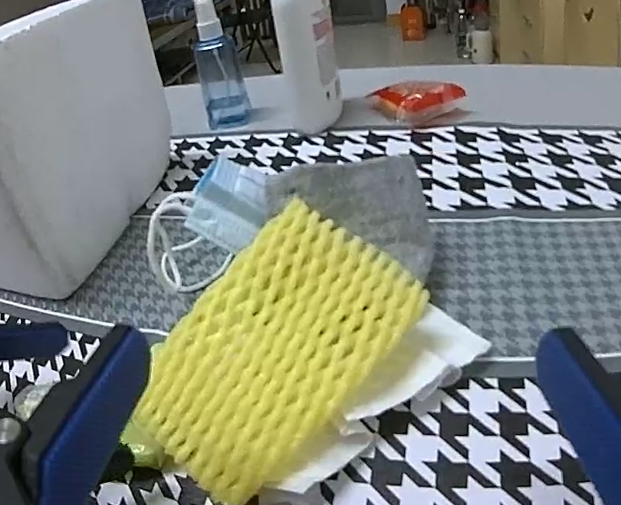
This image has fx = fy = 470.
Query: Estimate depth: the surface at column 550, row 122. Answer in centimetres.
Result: 35.2
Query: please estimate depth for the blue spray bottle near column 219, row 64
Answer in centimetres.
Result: 40.4
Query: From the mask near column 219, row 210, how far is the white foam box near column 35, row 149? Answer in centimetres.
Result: 11.9
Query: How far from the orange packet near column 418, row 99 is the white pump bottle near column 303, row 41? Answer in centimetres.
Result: 10.6
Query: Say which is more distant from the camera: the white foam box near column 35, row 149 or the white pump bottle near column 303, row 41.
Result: white pump bottle
